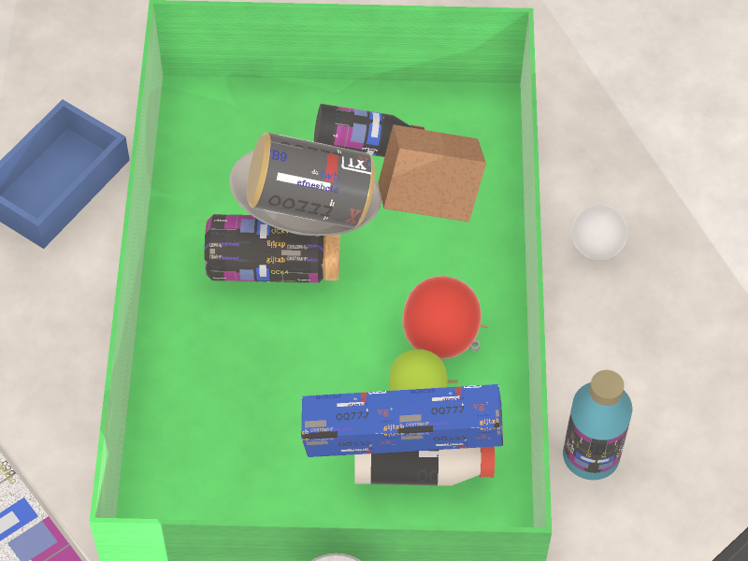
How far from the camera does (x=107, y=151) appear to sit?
1.92 metres

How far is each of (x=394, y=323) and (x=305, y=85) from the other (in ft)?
1.05

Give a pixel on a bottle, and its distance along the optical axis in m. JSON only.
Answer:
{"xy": [355, 129], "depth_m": 1.878}

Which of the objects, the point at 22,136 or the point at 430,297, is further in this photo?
the point at 22,136

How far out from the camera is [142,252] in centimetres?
188.6

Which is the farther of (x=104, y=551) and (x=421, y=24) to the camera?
(x=421, y=24)

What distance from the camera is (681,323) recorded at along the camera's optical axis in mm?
1860

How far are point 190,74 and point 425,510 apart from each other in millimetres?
580

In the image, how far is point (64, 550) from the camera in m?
2.57

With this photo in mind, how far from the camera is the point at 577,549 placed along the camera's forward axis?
1.72 m

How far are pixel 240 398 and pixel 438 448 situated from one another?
21.6cm

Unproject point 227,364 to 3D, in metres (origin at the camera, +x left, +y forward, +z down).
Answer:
(0.144, 1.826, 0.082)

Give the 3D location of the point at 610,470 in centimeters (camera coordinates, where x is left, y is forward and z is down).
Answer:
(-22.4, 175.7, 18.0)

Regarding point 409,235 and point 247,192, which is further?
point 409,235

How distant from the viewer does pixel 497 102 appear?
6.594 feet

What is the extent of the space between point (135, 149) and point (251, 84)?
0.776 ft

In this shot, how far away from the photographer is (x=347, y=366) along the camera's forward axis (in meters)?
1.83

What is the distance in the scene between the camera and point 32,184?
194.3 cm
